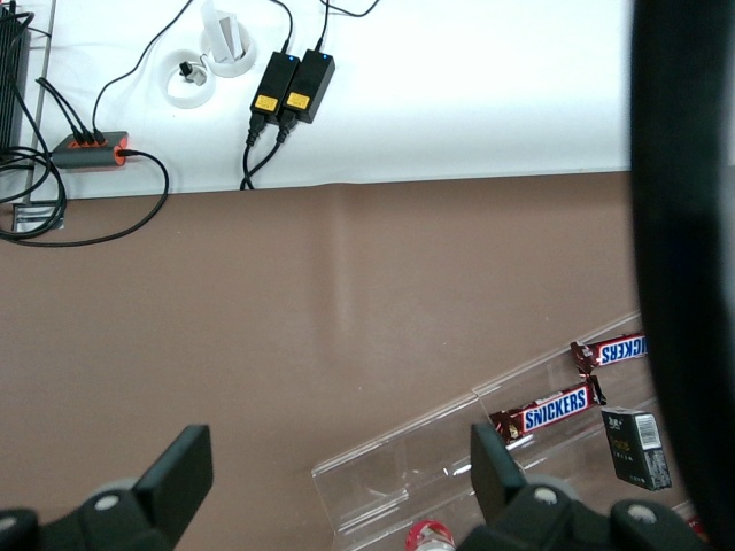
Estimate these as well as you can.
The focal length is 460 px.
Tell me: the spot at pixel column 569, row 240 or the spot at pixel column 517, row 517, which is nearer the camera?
The spot at pixel column 517, row 517.
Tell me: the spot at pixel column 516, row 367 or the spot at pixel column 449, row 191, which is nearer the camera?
The spot at pixel column 516, row 367.
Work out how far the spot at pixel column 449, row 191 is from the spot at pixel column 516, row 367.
Roughly 26.7 centimetres.
